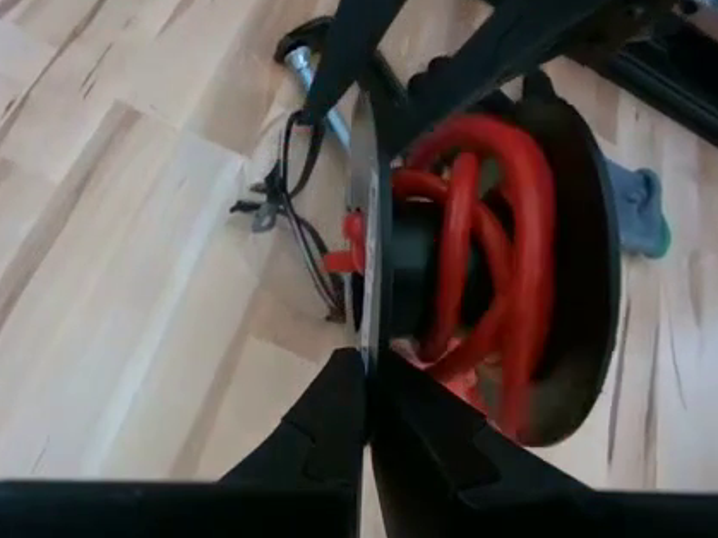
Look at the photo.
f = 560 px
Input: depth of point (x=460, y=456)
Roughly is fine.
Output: About 0.06 m
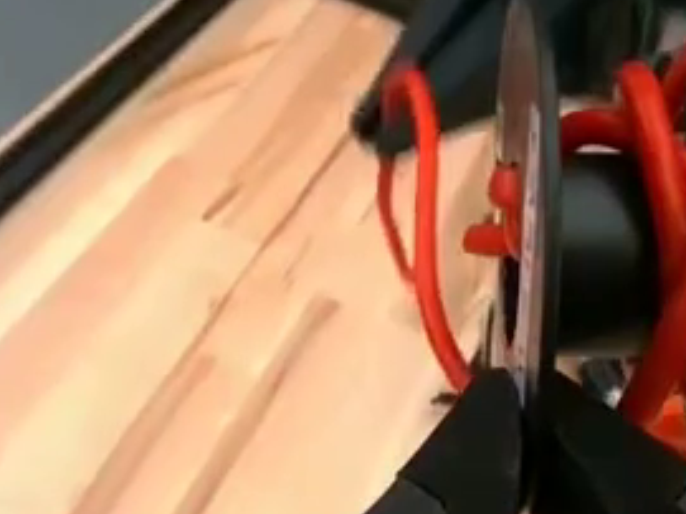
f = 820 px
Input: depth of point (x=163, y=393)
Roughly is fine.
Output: About 0.45 m
